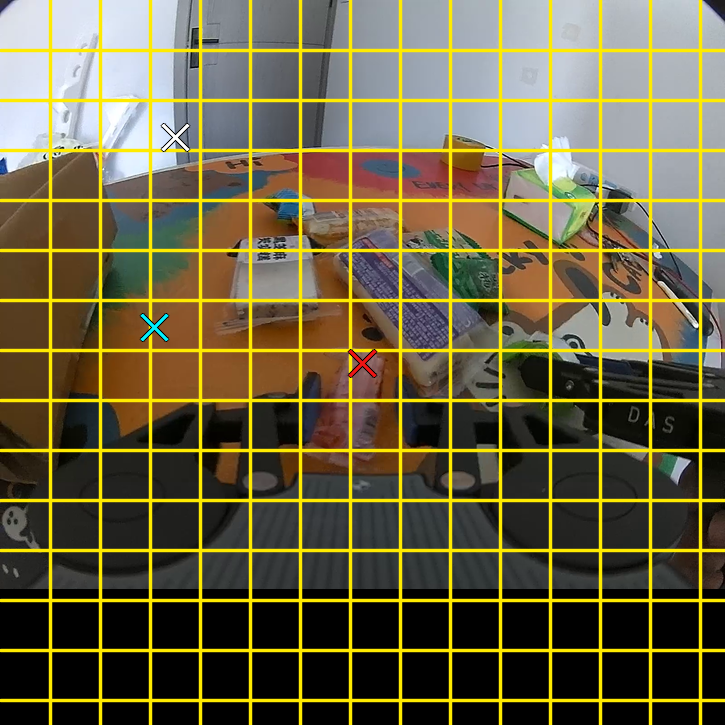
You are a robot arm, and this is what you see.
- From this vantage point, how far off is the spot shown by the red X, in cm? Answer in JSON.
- {"value_cm": 15.1}
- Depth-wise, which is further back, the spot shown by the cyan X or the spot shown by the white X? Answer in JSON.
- {"value": "spot shown by the white X"}
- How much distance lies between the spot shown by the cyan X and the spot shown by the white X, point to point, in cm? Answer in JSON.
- {"value_cm": 177.5}
